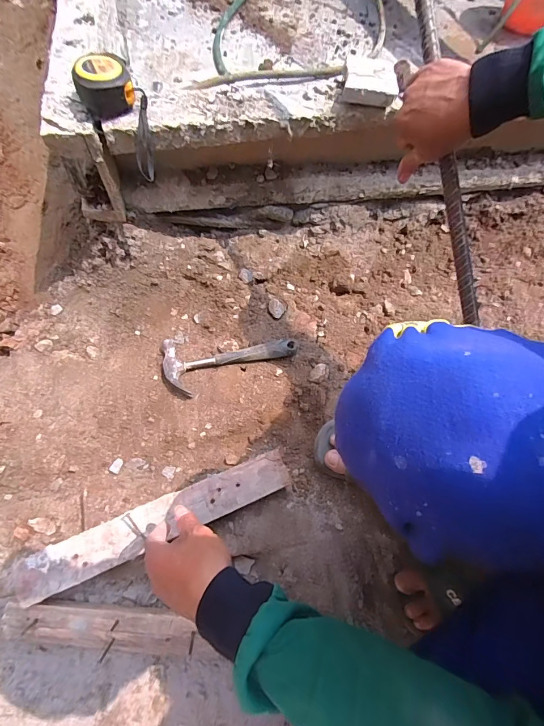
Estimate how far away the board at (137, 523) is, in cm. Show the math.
Endpoints: (15, 588), (284, 464)
Actual size ≈ 42.3 cm
Size in pixels = √((284 − 15)² + (588 − 464)²) = 296 px
Focal length ≈ 360 px
Depth = focal length × actual size ÷ size in pixels = 360 × 42.3 ÷ 296 = 51.4 cm
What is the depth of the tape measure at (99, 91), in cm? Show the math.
Endpoints: (103, 52), (103, 121)
Actual size ≈ 9.7 cm
Size in pixels = 121 − 52 = 69 px
Depth = focal length × actual size ÷ size in pixels = 360 × 9.7 ÷ 69 = 50.6 cm
